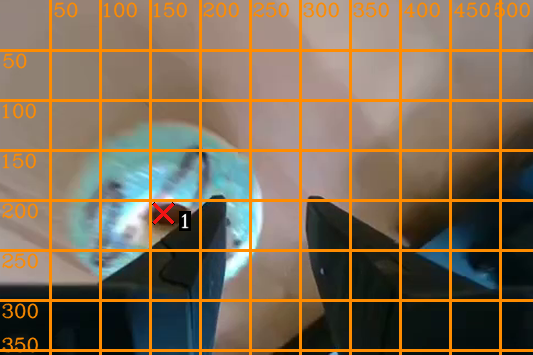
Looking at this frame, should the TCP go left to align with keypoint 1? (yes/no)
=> Yes.
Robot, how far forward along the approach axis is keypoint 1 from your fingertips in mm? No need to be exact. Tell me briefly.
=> 42 millimetres along the approach axis.
